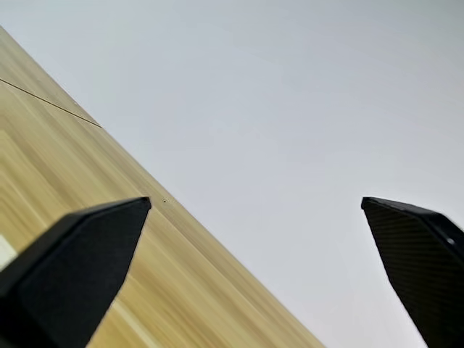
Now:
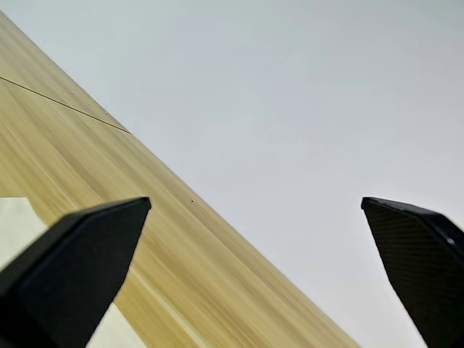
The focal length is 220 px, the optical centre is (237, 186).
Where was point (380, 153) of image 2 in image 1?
[350, 160]
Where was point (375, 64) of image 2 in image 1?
[348, 73]
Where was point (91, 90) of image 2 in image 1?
[60, 79]
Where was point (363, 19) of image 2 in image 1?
[339, 29]
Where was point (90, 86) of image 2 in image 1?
[59, 75]
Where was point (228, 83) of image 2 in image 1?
[206, 81]
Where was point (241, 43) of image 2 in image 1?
[221, 43]
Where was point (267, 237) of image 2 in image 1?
[239, 239]
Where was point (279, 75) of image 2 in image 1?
[257, 77]
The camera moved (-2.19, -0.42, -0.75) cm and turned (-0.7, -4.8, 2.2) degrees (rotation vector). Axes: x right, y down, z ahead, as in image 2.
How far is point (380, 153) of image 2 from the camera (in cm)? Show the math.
Same point in image 1: (350, 160)
Lens distortion: small
Without the rotation = (350, 160) rotated by (0.7, 4.8, -2.2) degrees = (373, 151)
Disparity in x = 373 - 380 = -7 px, too small to triangulate
Estimated depth: about 53.4 cm
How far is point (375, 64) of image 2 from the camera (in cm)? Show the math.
Same point in image 1: (348, 73)
Lens distortion: small
Without the rotation = (348, 73) rotated by (0.7, 4.8, -2.2) degrees = (368, 59)
Disparity in x = 368 - 375 = -7 px, too small to triangulate
Estimated depth: about 52.8 cm
